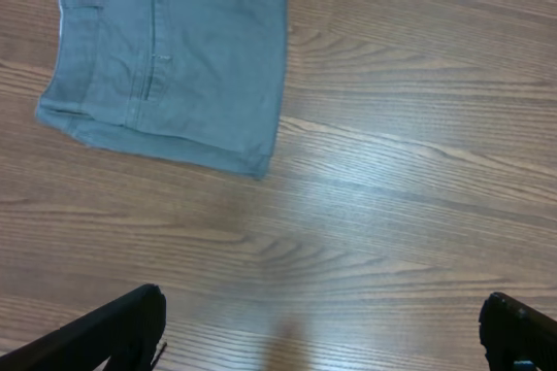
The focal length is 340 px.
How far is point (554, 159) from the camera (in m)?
0.47
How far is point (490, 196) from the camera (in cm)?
46.1
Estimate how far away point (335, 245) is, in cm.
44.1
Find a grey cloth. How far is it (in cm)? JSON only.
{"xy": [164, 91], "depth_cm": 40.3}
